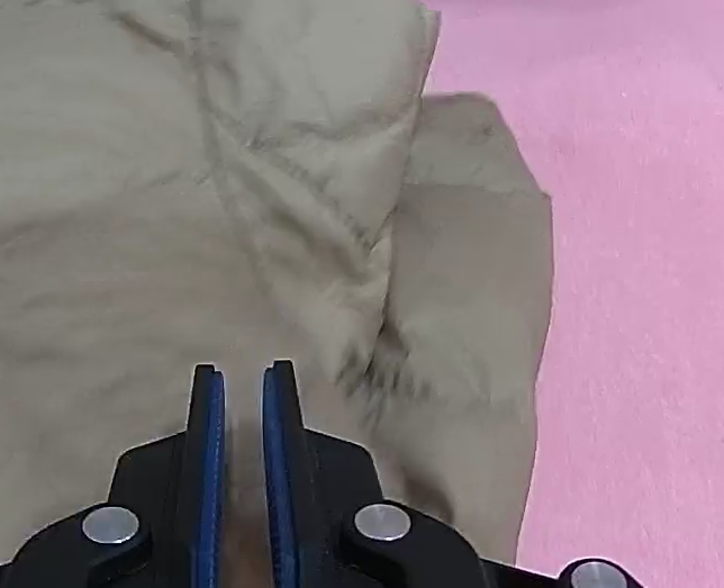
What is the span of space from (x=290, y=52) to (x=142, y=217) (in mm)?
62

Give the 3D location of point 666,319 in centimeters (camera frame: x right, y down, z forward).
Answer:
(11.4, 1.2, 24.4)

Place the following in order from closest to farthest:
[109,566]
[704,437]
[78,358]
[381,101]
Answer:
[109,566], [78,358], [381,101], [704,437]

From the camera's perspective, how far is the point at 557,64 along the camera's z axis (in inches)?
14.11

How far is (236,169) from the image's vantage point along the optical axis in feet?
0.54

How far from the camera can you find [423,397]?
165 millimetres

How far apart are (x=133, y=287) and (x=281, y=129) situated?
0.06 metres

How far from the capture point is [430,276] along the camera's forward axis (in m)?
0.20

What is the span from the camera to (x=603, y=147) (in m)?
0.31

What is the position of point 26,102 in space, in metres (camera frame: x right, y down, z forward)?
(-0.084, -0.048, 0.157)

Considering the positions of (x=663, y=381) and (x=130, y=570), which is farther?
(x=663, y=381)

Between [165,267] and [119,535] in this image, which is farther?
[165,267]

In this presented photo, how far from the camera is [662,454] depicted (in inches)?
8.14

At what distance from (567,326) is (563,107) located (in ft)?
0.45

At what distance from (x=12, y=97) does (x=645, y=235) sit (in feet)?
0.79

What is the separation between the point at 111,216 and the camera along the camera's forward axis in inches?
5.94

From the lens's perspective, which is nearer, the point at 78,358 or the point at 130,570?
the point at 130,570

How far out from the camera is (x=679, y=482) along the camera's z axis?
0.652 feet

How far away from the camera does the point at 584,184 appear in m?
0.29

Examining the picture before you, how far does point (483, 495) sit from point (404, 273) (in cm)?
6.9

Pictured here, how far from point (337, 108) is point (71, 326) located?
3.40 inches

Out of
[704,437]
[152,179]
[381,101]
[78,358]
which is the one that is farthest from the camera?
[704,437]

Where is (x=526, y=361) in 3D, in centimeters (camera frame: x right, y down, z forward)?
(4.4, 1.8, 18.2)
